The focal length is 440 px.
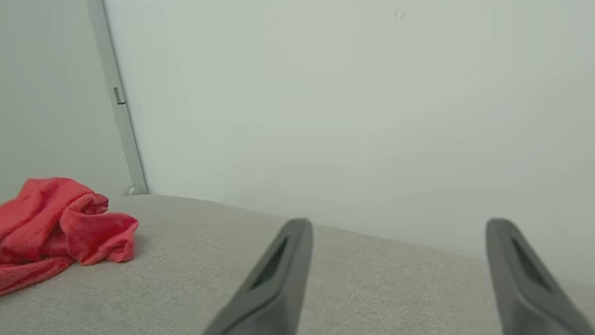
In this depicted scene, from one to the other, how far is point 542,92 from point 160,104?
738 mm

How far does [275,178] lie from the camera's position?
830 mm

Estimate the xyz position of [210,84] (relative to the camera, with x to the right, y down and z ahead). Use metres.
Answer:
(-0.153, -0.150, 0.864)

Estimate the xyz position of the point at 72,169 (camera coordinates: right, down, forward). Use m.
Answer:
(-0.438, 0.008, 0.970)

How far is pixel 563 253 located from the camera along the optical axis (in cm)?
53.1

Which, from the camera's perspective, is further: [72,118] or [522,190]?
[72,118]

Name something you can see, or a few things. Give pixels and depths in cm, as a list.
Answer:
- garment (13, 237): 45.6 cm

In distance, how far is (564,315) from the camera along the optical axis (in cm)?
6.5

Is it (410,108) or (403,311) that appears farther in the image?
(410,108)

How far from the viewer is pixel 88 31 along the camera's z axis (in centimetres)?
95.8

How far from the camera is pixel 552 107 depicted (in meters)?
0.50

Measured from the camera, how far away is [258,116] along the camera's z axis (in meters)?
0.81

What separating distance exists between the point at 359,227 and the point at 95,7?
0.68 metres

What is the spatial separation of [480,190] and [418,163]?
10.3 cm

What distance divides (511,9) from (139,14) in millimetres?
698

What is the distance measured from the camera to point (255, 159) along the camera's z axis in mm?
846

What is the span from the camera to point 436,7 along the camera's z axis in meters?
0.57

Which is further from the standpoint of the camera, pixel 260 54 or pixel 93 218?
pixel 260 54
